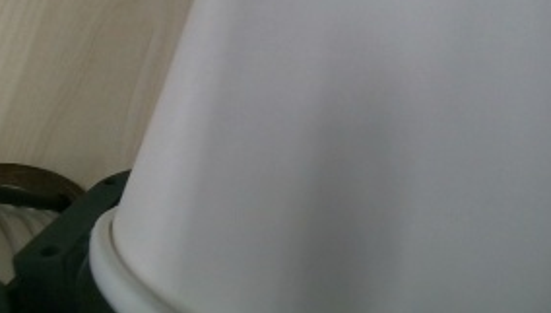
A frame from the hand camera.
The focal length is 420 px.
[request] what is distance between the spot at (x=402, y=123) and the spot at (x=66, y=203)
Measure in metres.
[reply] about 0.172m
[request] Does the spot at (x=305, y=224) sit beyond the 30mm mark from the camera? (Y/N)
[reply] Y
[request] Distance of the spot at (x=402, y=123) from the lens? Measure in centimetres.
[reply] about 6.3cm
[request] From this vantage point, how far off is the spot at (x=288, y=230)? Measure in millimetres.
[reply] about 63mm
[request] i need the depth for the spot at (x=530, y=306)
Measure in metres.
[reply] about 0.060m
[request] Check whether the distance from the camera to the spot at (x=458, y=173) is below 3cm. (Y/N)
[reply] N
